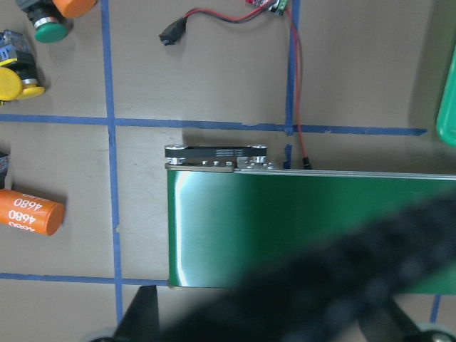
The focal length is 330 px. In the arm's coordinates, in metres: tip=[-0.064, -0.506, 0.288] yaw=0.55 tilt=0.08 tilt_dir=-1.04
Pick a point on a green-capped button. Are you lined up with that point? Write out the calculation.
Green-capped button: pixel (51, 32)
Spot straight below the gripper: (242, 184)
Offset right in the picture ≈ -0.230 m
Offset up in the picture ≈ 0.184 m
Picture right, in the arm's axes = (cos(yaw), sin(yaw)) = (cos(0.55), sin(0.55)) = (0.853, 0.523)
Picture up, in the arm's axes = (-sin(yaw), cos(yaw)) = (-0.523, 0.853)
Move = offset right × picture right + offset up × picture up = -0.230 × (0.853, 0.523) + 0.184 × (-0.523, 0.853) = (-0.292, 0.037) m
Target = tip + move = (-0.064, -0.506) + (-0.292, 0.037) = (-0.356, -0.469) m
Distance to move = √((-0.292)² + 0.037²) = 0.294 m
Lined up (within 0.02 m)? 0.294 ≥ 0.02, so no
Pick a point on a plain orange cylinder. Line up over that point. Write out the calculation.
Plain orange cylinder: pixel (29, 213)
Spot straight below the gripper: (242, 184)
Offset right in the picture ≈ -0.277 m
Offset up in the picture ≈ -0.041 m
Picture right, in the arm's axes = (cos(yaw), sin(yaw)) = (cos(0.55), sin(0.55)) = (0.853, 0.523)
Picture up, in the arm's axes = (-sin(yaw), cos(yaw)) = (-0.523, 0.853)
Move = offset right × picture right + offset up × picture up = -0.277 × (0.853, 0.523) + (-0.041) × (-0.523, 0.853) = (-0.215, -0.180) m
Target = tip + move = (-0.064, -0.506) + (-0.215, -0.180) = (-0.279, -0.686) m
Distance to move = √((-0.215)² + (-0.180)²) = 0.280 m
Lined up before moving (within 0.02 m)? 0.280 ≥ 0.02, so no
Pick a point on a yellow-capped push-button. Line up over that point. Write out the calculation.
Yellow-capped push-button: pixel (10, 81)
Spot straight below the gripper: (242, 184)
Offset right in the picture ≈ -0.273 m
Offset up in the picture ≈ 0.125 m
Picture right, in the arm's axes = (cos(yaw), sin(yaw)) = (cos(0.55), sin(0.55)) = (0.853, 0.523)
Picture up, in the arm's axes = (-sin(yaw), cos(yaw)) = (-0.523, 0.853)
Move = offset right × picture right + offset up × picture up = -0.273 × (0.853, 0.523) + 0.125 × (-0.523, 0.853) = (-0.298, -0.036) m
Target = tip + move = (-0.064, -0.506) + (-0.298, -0.036) = (-0.362, -0.542) m
Distance to move = √((-0.298)² + (-0.036)²) = 0.300 m
Lined up before moving (within 0.02 m)? 0.300 ≥ 0.02, so no
